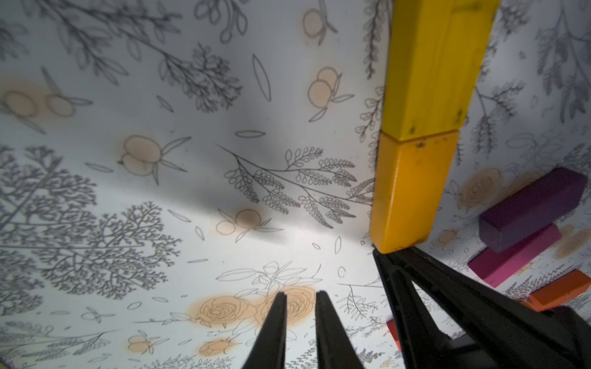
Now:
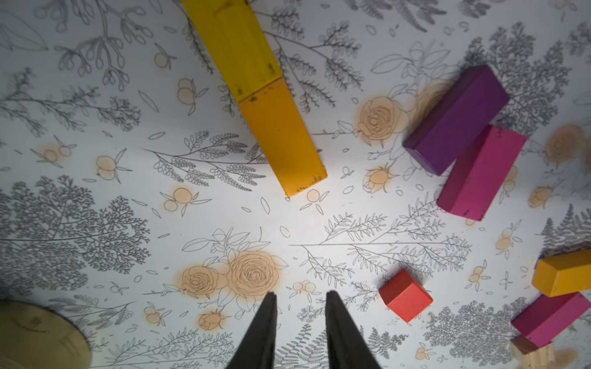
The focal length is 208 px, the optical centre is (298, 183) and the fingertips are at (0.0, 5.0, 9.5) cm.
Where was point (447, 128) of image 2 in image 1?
[529, 218]
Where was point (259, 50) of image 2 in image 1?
[462, 88]
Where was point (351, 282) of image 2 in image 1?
[370, 316]
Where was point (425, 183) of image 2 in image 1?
[471, 248]
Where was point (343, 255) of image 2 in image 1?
[378, 296]
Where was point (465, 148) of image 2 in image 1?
[528, 235]
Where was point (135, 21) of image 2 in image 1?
out of view
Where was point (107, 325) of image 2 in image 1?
[58, 356]
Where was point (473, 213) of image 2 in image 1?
[493, 283]
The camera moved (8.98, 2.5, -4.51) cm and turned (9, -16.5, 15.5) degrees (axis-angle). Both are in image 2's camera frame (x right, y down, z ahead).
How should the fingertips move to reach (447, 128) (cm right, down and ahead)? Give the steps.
Same point in image 1: (529, 218)
Lens distortion: small
With the camera's turn undone = (529, 218) rotated by (-9, 16.5, -15.5) degrees = (750, 169)
Parallax in x = 750 - 447 = 303 px
Pixels from centre = 750 - 298 = 452 px
Depth = (focal length * move right - pixels from centre * move ahead) / parallax = (208 * 8.98 - 452 * (-4.51)) / 303 = (1867.84 - (-2038.52)) / 303 = 3906.36 / 303 = 12.9 cm
Right of the camera ~ 9.2 cm
Down from the camera ~ -3.2 cm
Offset = (right, down, depth) - fingertips = (9.2, -3.2, 12.9) - (0.0, 5.0, 9.5) = (9.2, -8.2, 3.4) cm
Would closing now pinch that exact spot? no
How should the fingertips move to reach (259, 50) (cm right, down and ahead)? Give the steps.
Same point in image 1: (462, 88)
Lens distortion: small
With the camera's turn undone = (462, 88) rotated by (-9, 16.5, -15.5) degrees = (528, 46)
Parallax in x = 528 - 259 = 269 px
Pixels from centre = 528 - 298 = 230 px
Depth = (focal length * move right - pixels from centre * move ahead) / parallax = (208 * 8.98 - 230 * (-4.51)) / 269 = (1867.84 - (-1037.3)) / 269 = 2905.14 / 269 = 10.8 cm
Right of the camera ~ -2.1 cm
Down from the camera ~ -6.5 cm
Offset = (right, down, depth) - fingertips = (-2.1, -6.5, 10.8) - (0.0, 5.0, 9.5) = (-2.1, -11.5, 1.3) cm
Would closing now pinch that exact spot? no
